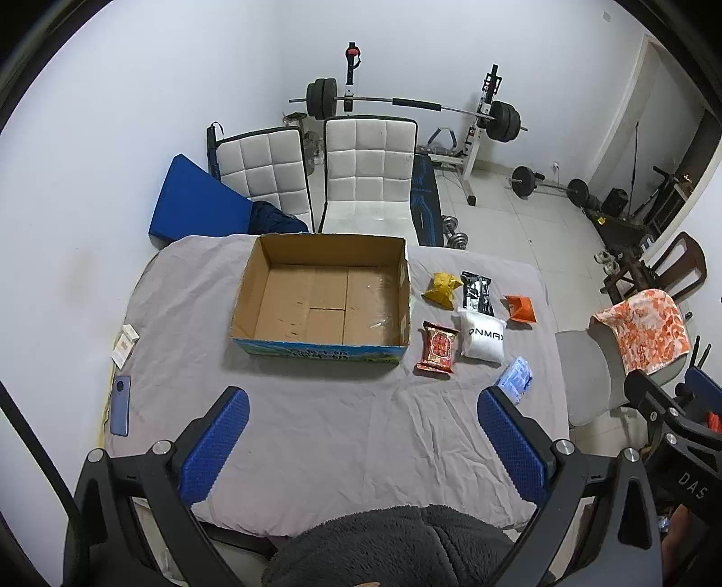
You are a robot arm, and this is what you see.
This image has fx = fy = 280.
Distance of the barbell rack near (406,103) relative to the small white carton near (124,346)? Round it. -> About 194 cm.
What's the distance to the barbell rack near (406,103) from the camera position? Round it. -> About 145 cm.
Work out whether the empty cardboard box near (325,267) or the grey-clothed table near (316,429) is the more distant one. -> The empty cardboard box.
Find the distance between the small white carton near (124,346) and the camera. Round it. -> About 51 cm.
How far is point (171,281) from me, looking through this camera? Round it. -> About 61 cm.
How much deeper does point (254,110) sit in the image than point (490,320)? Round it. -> About 59 cm.
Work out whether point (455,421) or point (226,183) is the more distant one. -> Point (226,183).
